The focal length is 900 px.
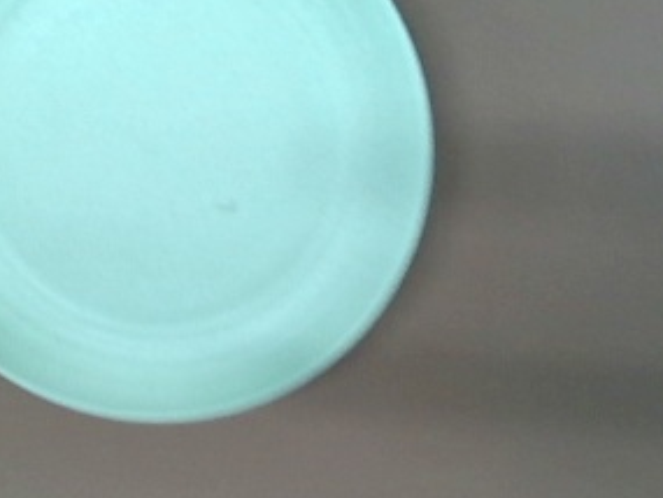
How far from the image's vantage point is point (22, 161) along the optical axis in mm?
368

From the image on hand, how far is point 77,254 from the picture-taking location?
0.380 metres

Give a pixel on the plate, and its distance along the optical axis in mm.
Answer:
(145, 131), 368 mm

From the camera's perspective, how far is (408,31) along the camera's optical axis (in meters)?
0.365

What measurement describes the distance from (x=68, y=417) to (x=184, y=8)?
0.193 metres

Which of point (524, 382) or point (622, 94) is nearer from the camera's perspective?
point (622, 94)

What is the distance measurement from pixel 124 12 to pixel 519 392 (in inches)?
9.23

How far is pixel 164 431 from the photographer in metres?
0.411

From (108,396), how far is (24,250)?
74mm

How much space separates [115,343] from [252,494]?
100 mm

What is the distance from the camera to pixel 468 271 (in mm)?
393

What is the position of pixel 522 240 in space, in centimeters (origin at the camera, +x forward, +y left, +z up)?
(39.0, -7.9, 0.3)

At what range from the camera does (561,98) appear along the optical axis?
37.5 centimetres

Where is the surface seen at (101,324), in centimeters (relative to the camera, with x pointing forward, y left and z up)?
(38.8, 10.2, -3.3)

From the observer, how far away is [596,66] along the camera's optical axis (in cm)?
37.1

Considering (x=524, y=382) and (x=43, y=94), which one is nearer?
(x=43, y=94)

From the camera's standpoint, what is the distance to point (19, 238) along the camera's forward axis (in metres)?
0.376

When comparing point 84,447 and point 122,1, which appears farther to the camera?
point 84,447
